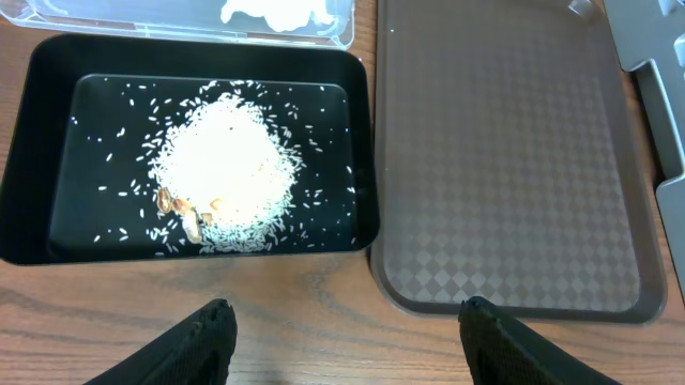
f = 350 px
- Up or down in image to aim the fingers at the black tray near (89,70): Up.
- depth reading for the black tray near (89,70): 0.311 metres.
- end effector lateral offset to the black tray near (89,70): 0.231 metres left.
